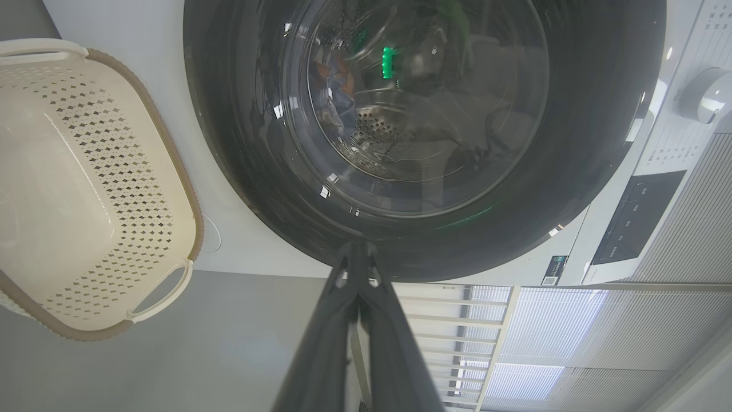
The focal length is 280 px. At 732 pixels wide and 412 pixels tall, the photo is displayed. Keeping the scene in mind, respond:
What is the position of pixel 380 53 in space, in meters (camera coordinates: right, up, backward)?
(0.016, 0.168, -0.314)

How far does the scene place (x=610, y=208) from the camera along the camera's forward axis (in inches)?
14.18

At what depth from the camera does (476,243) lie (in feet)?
1.195

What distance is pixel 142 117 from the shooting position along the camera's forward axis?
1.155ft

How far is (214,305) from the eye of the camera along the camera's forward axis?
639 millimetres

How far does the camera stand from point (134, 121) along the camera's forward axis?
35.2cm

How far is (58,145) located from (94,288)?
200 millimetres

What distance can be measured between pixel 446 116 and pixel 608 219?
267 millimetres

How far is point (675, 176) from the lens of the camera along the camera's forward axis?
1.110 feet

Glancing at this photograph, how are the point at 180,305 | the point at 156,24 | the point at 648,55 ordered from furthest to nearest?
the point at 180,305
the point at 156,24
the point at 648,55

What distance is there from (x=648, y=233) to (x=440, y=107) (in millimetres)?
362

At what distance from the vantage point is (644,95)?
238 millimetres

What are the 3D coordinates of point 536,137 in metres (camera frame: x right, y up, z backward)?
(0.188, 0.070, -0.305)

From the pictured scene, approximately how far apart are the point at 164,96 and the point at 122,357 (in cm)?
40.4

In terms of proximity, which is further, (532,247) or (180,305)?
(180,305)

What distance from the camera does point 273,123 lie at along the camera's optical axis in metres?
0.330

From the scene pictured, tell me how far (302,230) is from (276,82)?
0.188 m

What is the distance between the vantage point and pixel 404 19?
290mm

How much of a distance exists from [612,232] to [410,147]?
31.1 centimetres

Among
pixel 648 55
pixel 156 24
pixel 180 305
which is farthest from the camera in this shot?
pixel 180 305

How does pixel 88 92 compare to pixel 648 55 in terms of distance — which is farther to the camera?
pixel 88 92

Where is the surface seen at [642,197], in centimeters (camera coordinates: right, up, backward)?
(36.4, 0.5, -35.3)
